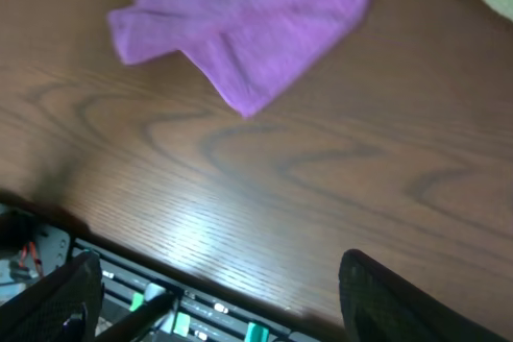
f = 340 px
does the cloth at x=252, y=19 fall within 50 cm of gripper tips
Return a boolean.
true
